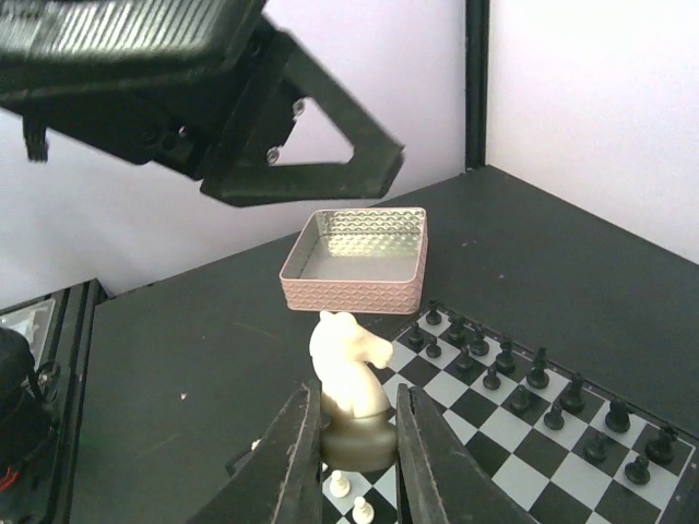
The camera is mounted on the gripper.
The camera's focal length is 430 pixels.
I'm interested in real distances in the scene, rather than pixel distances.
<question>What is the distance between the point at (416, 138) and the point at (674, 287), measured point to point?</question>
<answer>18.8 inches</answer>
<question>Depth estimate for the point at (416, 138), please.</question>
<answer>31.5 inches</answer>
<question>Is the camera closer to the point at (389, 240) than to the point at (319, 178)? (yes/no)</question>
<answer>No</answer>
<question>Along the viewing direction, how far away is the point at (125, 436)?</question>
<answer>17.1 inches</answer>
<question>Estimate the distance between the camera and the point at (592, 367).</question>
<answer>16.2 inches</answer>
